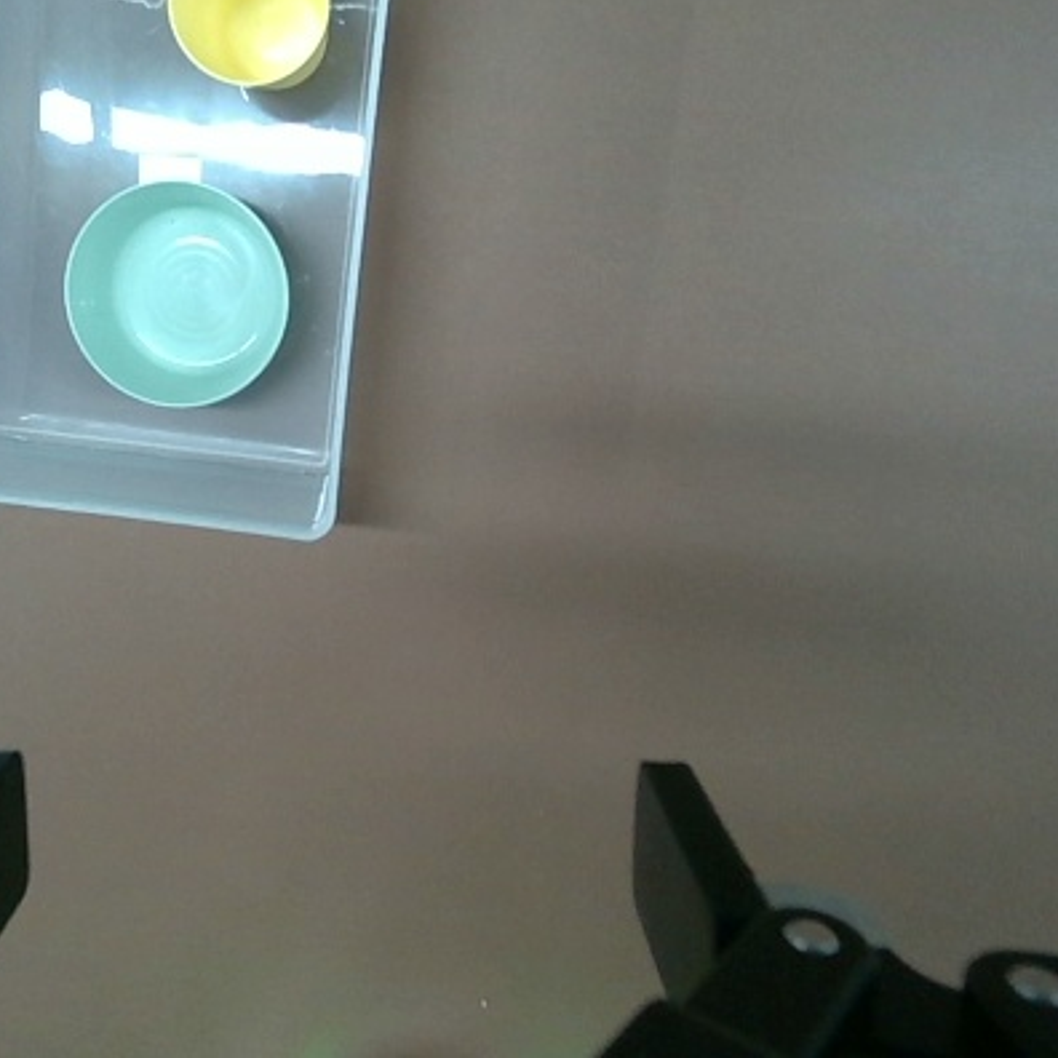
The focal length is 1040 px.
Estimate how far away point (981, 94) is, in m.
0.556
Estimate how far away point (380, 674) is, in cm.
62.7
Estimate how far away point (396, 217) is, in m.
0.582
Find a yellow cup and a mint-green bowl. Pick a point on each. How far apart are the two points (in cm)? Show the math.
Yellow cup: pixel (249, 1), depth ≈ 56.0 cm
Mint-green bowl: pixel (180, 297), depth ≈ 59.3 cm
Difference in the image plane ≈ 16.3 cm
Depth difference = 59.3 - 56.0 = 3.3 cm
Distance = sqrt(difference in the image plane^2 + depth difference^2) = sqrt(16.3^2 + 3.3^2) = 16.6 cm
